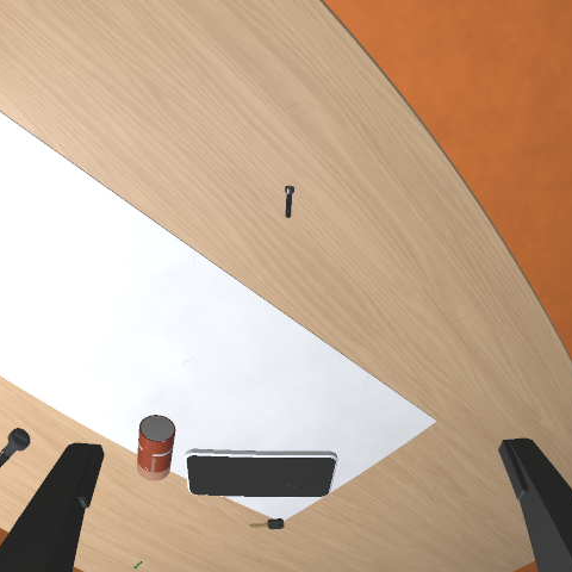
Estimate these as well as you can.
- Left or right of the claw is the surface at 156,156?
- Left.
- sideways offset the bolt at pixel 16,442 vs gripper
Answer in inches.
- 10.1 in left.
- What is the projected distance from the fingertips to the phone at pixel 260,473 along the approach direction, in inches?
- 9.3 in.
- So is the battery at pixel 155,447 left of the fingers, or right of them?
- Left.
